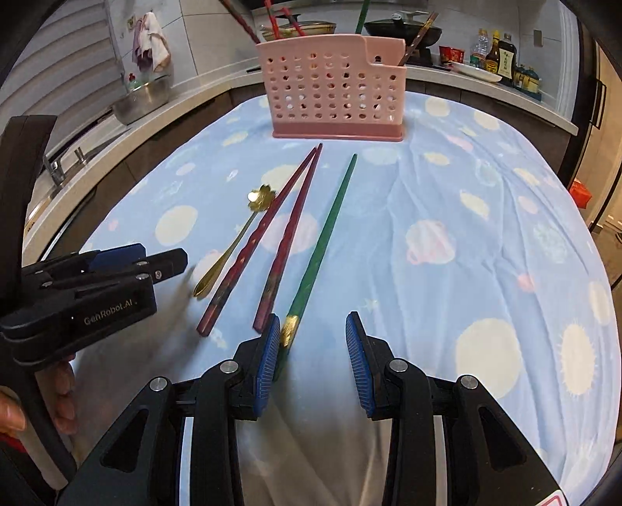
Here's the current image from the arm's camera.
depth from camera for pixel (148, 311)
I need it in cm.
Answer:
9.4 cm.
What's the camera depth reading for pixel (235, 287)? I need it in cm.
Answer:
16.3 cm.
Check if pixel (187, 230) is closer to camera than pixel (308, 303).
Answer:
No.
Depth check: is pixel (158, 299) in front of pixel (290, 436) from the camera's point of view?
Answer:
No.
